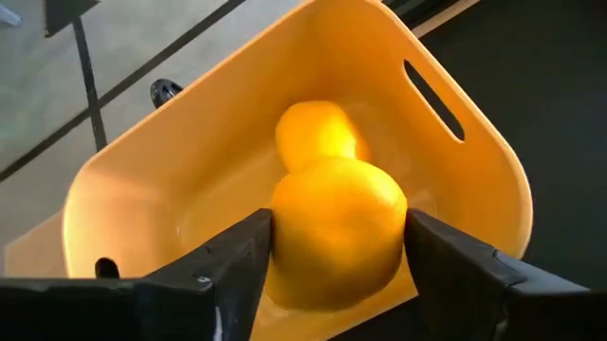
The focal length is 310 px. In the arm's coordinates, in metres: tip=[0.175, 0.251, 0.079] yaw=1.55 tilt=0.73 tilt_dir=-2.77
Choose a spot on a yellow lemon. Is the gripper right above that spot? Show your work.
Yellow lemon: pixel (334, 232)
Spot straight below the gripper: (334, 227)
Error right in the image ≈ 0.004 m
Error up in the image ≈ -0.004 m
Image right, in the arm's axes = (cos(yaw), sin(yaw)) = (cos(1.55), sin(1.55)) = (0.021, 1.000)
Image up, in the arm's axes = (-sin(yaw), cos(yaw)) = (-1.000, 0.021)
Move = error right × image right + error up × image up = 0.004 × (0.021, 1.000) + (-0.004) × (-1.000, 0.021) = (0.004, 0.004) m
Target = tip + move = (0.175, 0.251) + (0.004, 0.004) = (0.179, 0.255) m
Length of the move = √(0.004² + 0.004²) = 0.006 m
Lined up (within 0.02 m)? 0.006 < 0.02, so yes
